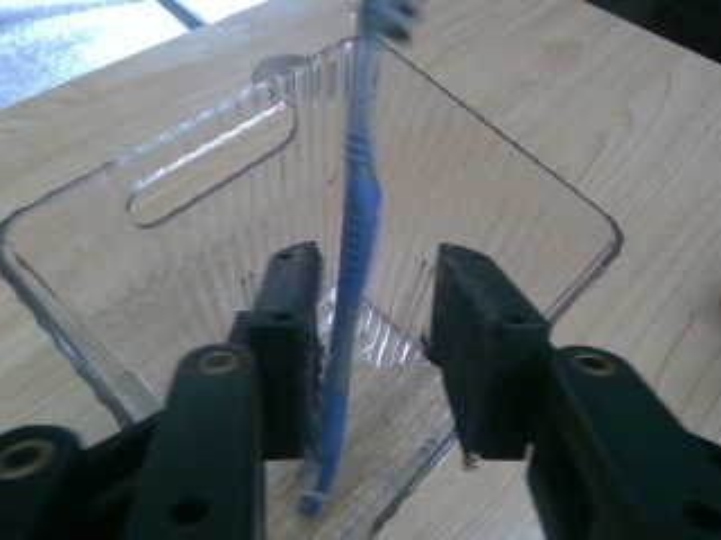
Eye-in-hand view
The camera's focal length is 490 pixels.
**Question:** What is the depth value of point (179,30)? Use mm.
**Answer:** roughly 1274 millimeters

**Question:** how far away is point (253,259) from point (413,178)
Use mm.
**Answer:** roughly 59 millimeters

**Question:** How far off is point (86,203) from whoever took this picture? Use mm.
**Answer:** roughly 100 millimeters

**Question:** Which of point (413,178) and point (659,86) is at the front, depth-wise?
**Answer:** point (413,178)

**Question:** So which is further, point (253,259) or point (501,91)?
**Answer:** point (501,91)

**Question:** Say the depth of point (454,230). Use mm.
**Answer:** roughly 157 millimeters

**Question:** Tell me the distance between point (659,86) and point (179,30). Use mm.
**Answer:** roughly 1272 millimeters

